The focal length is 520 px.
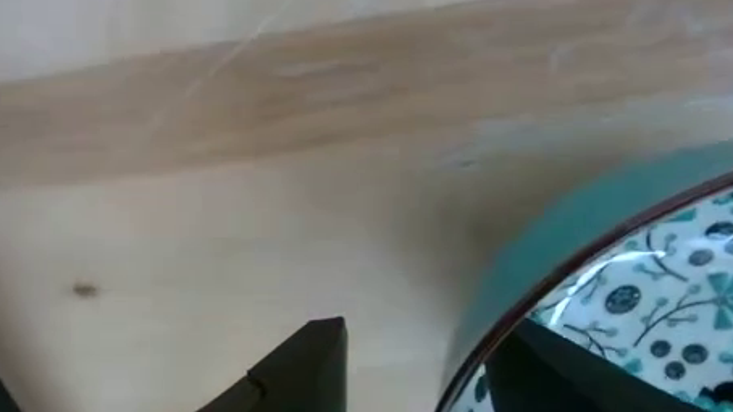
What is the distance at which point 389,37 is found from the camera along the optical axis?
0.392 ft

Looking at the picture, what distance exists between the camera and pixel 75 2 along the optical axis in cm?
11.0

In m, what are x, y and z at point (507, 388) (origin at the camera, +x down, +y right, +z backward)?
(0.032, 0.025, -0.090)

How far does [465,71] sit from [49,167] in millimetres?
104

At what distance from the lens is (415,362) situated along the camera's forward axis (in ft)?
0.563

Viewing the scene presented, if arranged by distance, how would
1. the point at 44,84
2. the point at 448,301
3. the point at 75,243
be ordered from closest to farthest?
the point at 44,84, the point at 75,243, the point at 448,301

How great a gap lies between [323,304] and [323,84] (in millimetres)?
66

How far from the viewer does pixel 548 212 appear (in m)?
0.146

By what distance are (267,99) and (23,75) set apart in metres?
0.054

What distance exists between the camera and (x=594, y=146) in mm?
138

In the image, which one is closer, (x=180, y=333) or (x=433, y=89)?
(x=433, y=89)

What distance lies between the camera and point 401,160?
0.135 m

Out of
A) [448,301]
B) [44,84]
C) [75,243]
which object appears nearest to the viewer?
[44,84]

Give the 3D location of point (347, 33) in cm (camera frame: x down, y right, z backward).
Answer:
(-3.8, -0.4, -11.8)

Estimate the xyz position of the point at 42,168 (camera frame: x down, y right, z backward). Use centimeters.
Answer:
(-0.9, -8.0, -12.8)

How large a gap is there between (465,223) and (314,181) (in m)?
0.044

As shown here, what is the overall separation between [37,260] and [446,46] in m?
0.121

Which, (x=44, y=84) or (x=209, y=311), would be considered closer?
(x=44, y=84)

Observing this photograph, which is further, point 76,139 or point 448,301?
point 448,301

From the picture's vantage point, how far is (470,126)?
132 mm

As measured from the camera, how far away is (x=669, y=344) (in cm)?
13.8

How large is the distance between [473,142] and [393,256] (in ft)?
0.129

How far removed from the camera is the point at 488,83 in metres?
0.127
